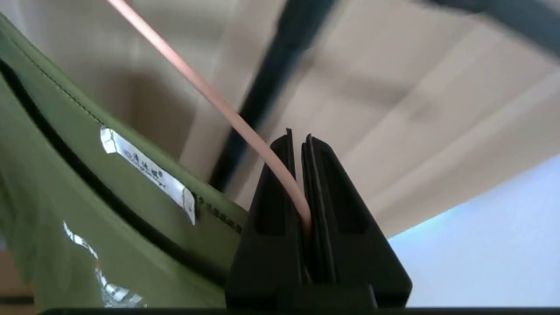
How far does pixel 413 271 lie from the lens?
913 mm

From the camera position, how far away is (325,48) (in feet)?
1.265

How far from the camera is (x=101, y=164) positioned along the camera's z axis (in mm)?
169

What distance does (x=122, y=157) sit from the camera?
151mm
